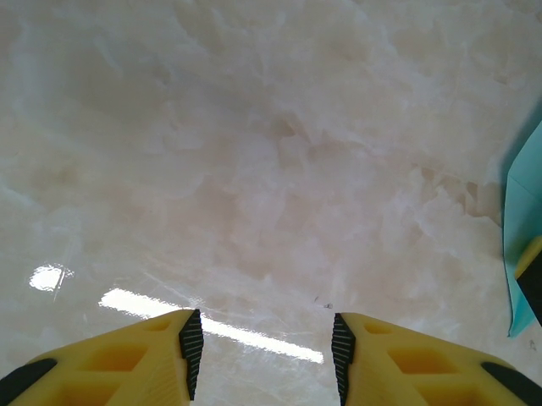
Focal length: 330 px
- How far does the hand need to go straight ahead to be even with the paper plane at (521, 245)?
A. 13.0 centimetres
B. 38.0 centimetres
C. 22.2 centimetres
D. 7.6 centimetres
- A. 13.0 centimetres
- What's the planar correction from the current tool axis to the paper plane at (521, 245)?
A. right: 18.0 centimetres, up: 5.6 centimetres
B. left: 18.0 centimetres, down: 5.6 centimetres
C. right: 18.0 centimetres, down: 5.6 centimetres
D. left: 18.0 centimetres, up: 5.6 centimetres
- C. right: 18.0 centimetres, down: 5.6 centimetres
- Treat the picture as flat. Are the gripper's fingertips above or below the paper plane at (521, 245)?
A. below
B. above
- A. below
